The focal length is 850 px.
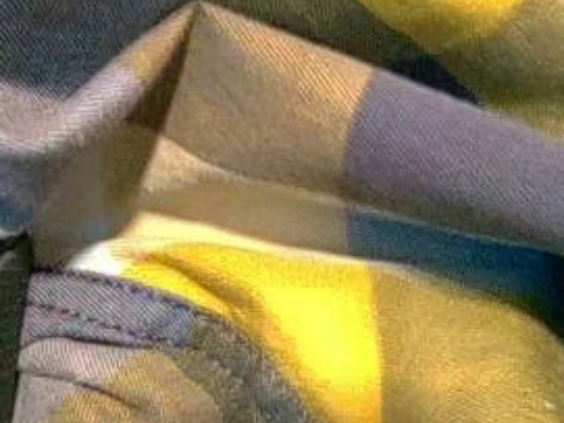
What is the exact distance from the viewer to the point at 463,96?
0.096 m

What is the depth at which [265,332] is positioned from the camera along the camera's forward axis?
4.02 inches

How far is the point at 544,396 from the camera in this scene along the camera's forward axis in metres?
0.096

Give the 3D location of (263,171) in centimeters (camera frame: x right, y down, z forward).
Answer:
(-0.2, -0.5, 9.7)

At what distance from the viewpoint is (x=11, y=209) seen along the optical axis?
0.095 m

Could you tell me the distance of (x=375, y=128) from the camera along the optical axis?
0.298ft

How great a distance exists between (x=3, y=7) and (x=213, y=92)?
2.5cm

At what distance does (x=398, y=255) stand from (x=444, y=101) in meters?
0.020

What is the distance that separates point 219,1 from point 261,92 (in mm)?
11

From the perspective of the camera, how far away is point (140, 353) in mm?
102

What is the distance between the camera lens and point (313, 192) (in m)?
0.097

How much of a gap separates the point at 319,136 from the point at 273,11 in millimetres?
14

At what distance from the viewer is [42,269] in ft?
0.344

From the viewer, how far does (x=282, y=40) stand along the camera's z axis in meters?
0.089

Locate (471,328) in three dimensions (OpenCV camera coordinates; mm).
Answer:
(21, 13, 99)

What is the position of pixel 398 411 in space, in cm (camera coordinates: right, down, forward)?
(1.3, 2.2, 9.9)

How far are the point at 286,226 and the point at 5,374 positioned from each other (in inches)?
1.46
